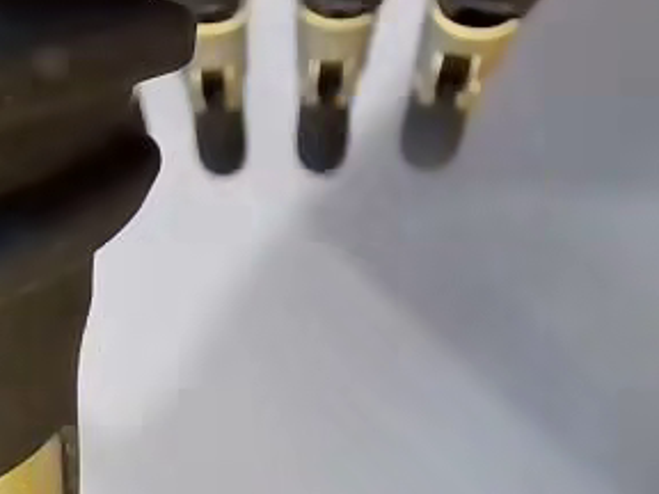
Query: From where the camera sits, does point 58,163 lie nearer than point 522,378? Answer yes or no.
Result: Yes
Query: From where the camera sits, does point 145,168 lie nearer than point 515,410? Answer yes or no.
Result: Yes
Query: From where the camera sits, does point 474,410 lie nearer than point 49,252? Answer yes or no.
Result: No
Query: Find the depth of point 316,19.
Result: 132 mm
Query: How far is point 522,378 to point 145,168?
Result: 675 mm
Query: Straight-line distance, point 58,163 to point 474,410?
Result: 697 mm
